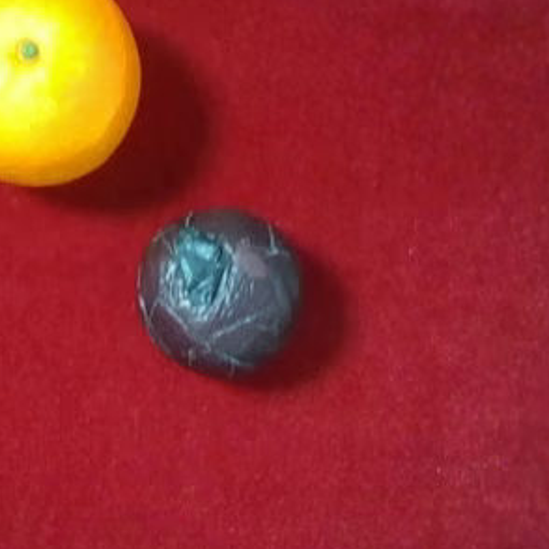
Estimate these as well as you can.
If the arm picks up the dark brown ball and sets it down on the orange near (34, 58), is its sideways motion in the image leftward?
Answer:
yes
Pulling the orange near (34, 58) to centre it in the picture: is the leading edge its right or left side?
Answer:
right
